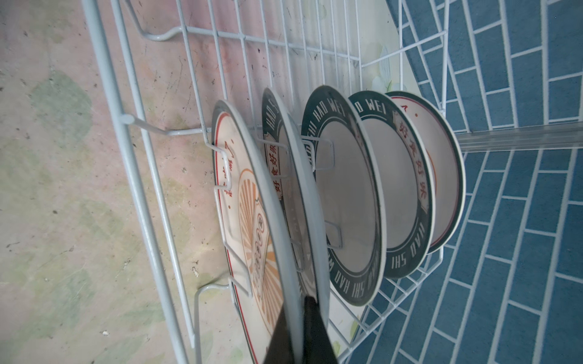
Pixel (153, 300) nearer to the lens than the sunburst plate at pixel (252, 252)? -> No
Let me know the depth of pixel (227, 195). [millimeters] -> 191
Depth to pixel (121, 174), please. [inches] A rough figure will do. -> 7
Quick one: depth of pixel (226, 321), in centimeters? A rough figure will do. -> 24
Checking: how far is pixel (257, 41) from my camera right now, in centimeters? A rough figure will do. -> 23
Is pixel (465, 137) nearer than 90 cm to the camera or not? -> Yes
